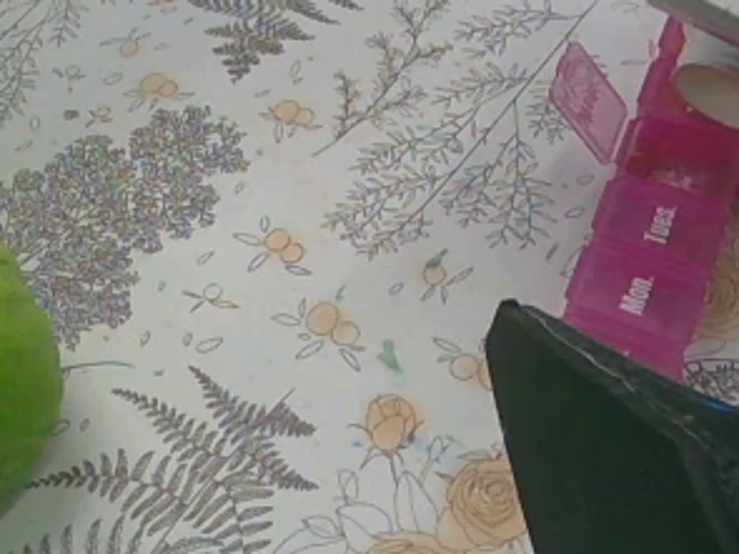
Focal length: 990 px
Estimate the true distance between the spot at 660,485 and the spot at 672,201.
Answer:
Looks like 25.9 cm.
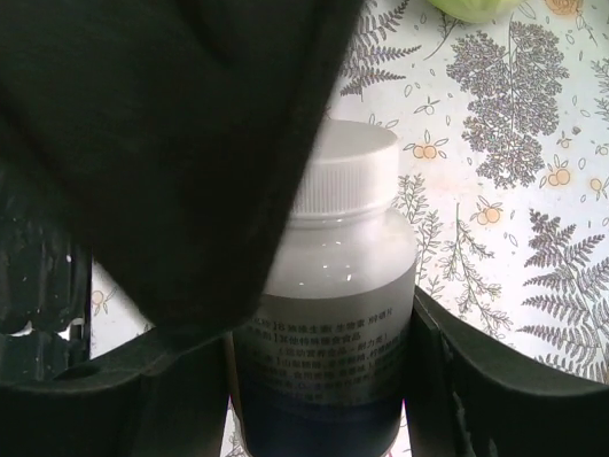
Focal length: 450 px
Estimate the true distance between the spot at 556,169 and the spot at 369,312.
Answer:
Looks like 27.6 cm.
